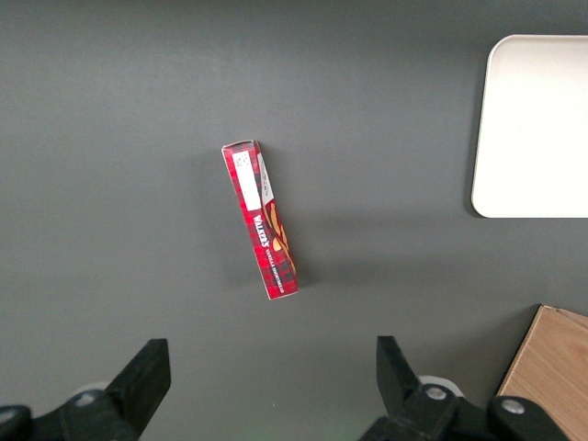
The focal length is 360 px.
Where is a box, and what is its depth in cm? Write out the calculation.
Pixel: (243, 158)
Edges: (238, 142), (285, 295)
Apparent size = sqrt((285 - 238)^2 + (295 - 142)^2) = 160 px
Real size ≈ 21.0 cm
Depth = focal length * real size / apparent size = 360 * 21.0 / 160 = 47.2 cm
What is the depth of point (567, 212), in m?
0.58
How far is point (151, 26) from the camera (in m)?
0.49
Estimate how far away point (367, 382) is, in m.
0.64
